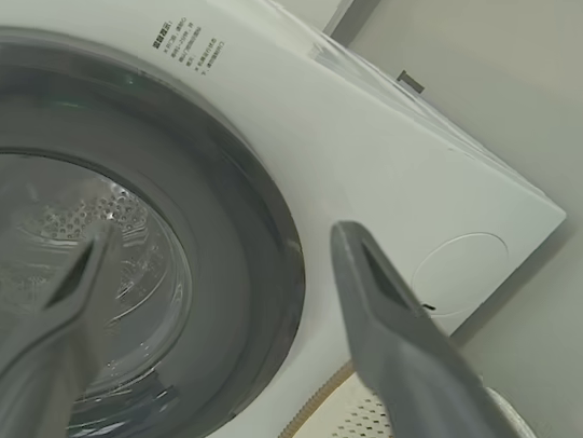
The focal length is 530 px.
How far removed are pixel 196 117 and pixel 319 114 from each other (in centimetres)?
11.3

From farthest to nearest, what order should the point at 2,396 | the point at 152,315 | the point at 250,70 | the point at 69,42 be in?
the point at 152,315, the point at 250,70, the point at 69,42, the point at 2,396

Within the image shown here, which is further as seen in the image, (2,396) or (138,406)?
(138,406)

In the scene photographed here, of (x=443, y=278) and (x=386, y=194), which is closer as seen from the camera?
(x=386, y=194)

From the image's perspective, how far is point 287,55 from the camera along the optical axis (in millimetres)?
397

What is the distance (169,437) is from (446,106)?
1.975ft

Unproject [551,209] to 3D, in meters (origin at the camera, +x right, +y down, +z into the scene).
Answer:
(0.249, -0.010, 0.562)

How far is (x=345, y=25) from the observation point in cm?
117.5

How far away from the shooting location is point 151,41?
1.194ft

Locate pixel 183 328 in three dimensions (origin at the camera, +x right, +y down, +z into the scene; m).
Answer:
(-0.106, 0.105, 0.506)

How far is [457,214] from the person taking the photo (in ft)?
1.729

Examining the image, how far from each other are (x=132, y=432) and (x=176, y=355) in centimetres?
10.9

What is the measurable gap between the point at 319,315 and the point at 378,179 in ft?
0.508

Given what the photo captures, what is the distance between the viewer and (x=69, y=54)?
0.321m

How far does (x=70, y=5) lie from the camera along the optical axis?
337 millimetres

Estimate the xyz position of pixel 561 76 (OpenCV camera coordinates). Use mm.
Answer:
(315, -170, 685)

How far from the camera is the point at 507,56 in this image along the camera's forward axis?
768mm

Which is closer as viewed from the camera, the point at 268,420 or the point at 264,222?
the point at 264,222

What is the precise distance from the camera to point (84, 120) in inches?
13.69

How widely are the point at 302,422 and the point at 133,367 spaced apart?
0.200 metres

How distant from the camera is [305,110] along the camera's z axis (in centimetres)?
42.4

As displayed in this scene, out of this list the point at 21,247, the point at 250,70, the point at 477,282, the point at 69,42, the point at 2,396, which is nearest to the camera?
the point at 2,396

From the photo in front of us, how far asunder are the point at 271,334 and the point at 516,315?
28.6cm
